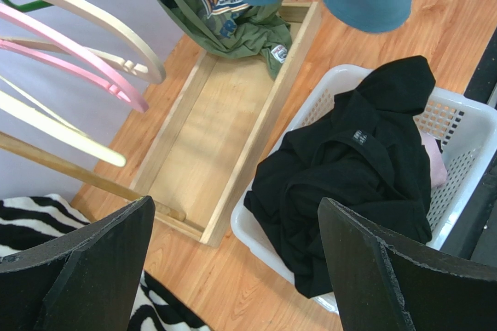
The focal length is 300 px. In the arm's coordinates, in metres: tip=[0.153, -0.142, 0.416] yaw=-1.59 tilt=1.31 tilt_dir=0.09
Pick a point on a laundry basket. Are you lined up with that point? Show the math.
Laundry basket: pixel (461, 121)
Going straight down, the gripper lands at: (330, 271)
Error right in the picture ≈ 0.217 m
Error up in the picture ≈ 0.199 m
Picture right, in the arm's axes = (cos(yaw), sin(yaw)) = (cos(-1.59), sin(-1.59)) = (-0.019, -1.000)
Picture up, in the arm's axes = (-sin(yaw), cos(yaw)) = (1.000, -0.019)
Move = error right × picture right + error up × picture up = 0.217 × (-0.019, -1.000) + 0.199 × (1.000, -0.019) = (0.195, -0.221) m
New position = tip + move = (0.153, -0.142) + (0.195, -0.221) = (0.348, -0.363) m
Distance to move = √(0.195² + (-0.221)²) = 0.295 m
Lined up (within 0.02 m)? 0.295 ≥ 0.02, so no
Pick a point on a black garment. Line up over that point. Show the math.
Black garment: pixel (350, 159)
Going straight down, the gripper lands at: (330, 271)
Error right in the picture ≈ 0.058 m
Error up in the picture ≈ 0.121 m
Picture right, in the arm's axes = (cos(yaw), sin(yaw)) = (cos(-1.59), sin(-1.59)) = (-0.019, -1.000)
Picture up, in the arm's axes = (-sin(yaw), cos(yaw)) = (1.000, -0.019)
Move = error right × picture right + error up × picture up = 0.058 × (-0.019, -1.000) + 0.121 × (1.000, -0.019) = (0.120, -0.060) m
New position = tip + move = (0.153, -0.142) + (0.120, -0.060) = (0.273, -0.202) m
Distance to move = √(0.120² + (-0.060)²) = 0.134 m
Lined up before moving (within 0.02 m)? 0.134 ≥ 0.02, so no
